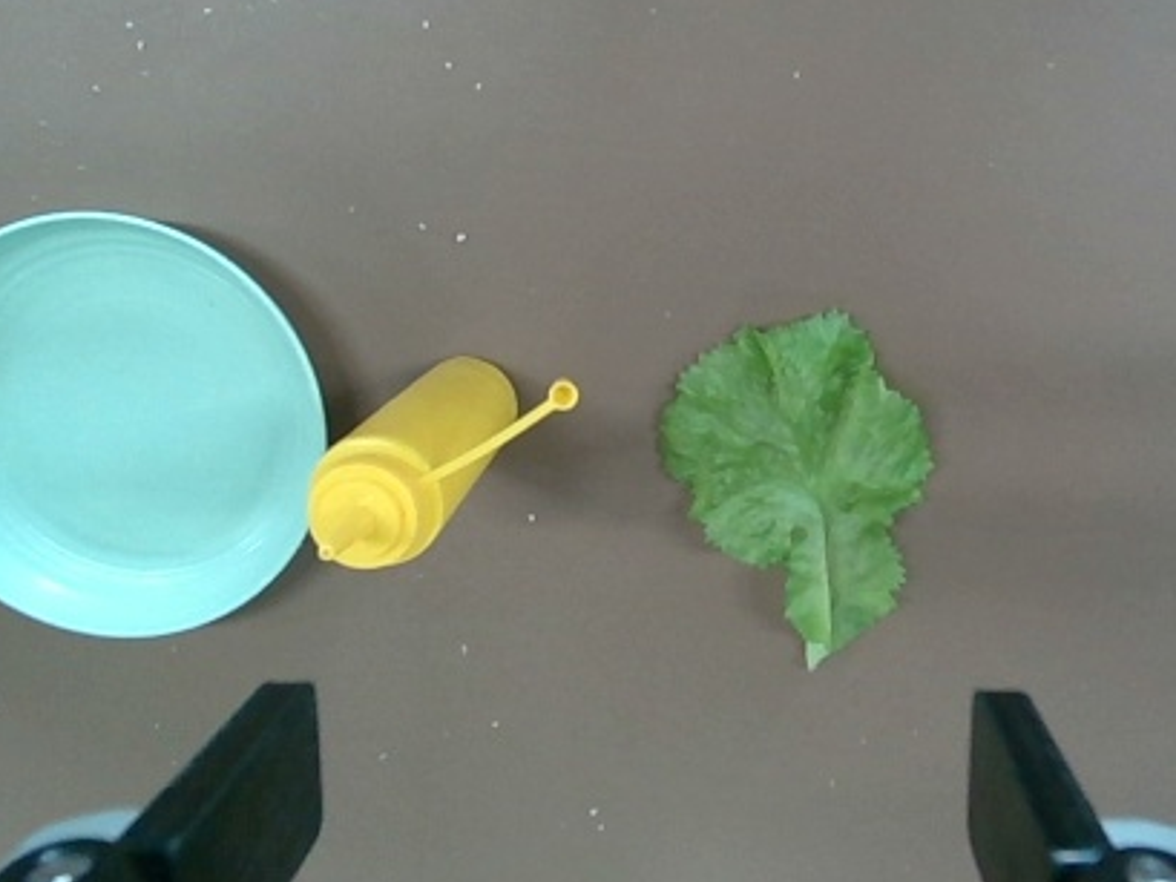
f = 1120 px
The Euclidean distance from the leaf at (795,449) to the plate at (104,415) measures 323 mm.
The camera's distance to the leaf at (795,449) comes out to 515 mm.
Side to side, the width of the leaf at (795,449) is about 110 mm.
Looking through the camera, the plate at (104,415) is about 517 mm away.
